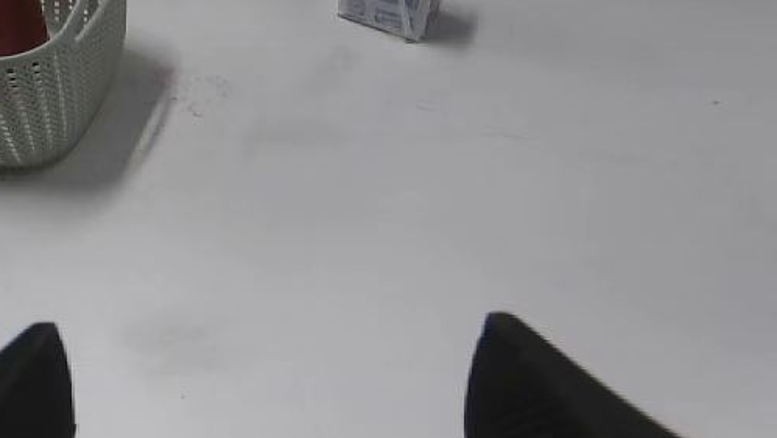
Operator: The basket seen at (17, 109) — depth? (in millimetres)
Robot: Depth: 380 mm.
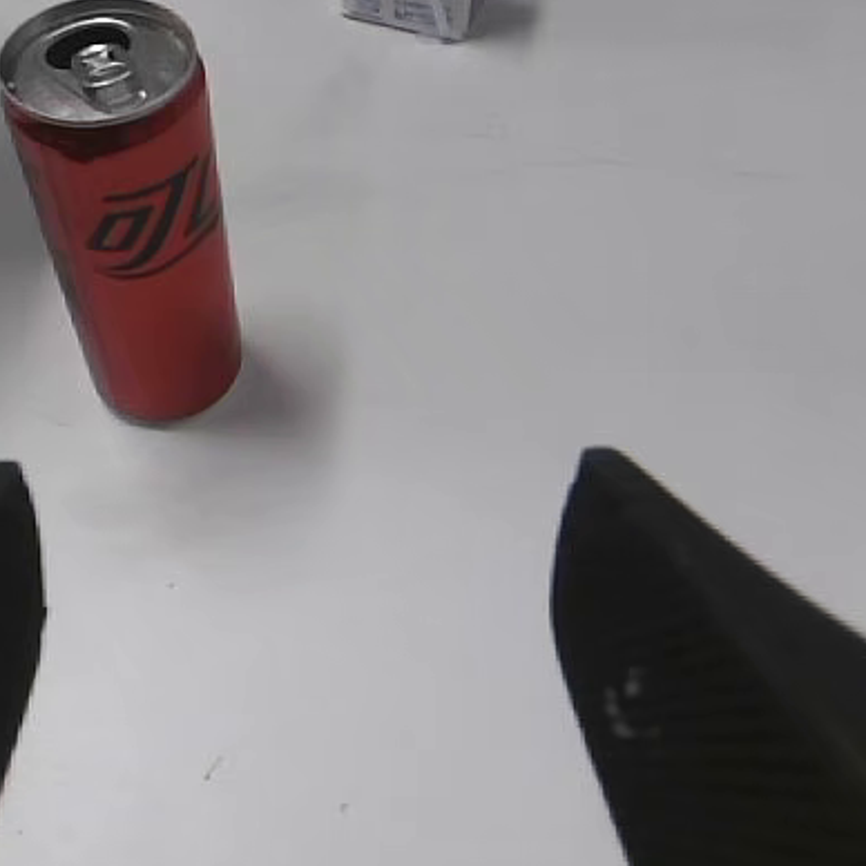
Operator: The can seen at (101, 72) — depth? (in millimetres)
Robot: Depth: 288 mm.
